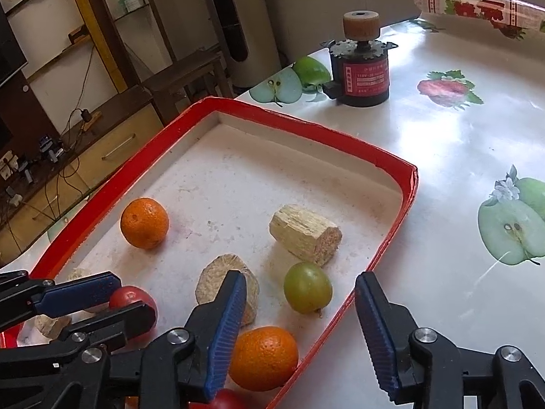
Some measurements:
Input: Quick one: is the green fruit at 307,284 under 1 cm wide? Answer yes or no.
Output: No
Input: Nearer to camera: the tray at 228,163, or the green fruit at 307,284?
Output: The green fruit, I think.
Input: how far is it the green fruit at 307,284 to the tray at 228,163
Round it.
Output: I'd say 14 cm.
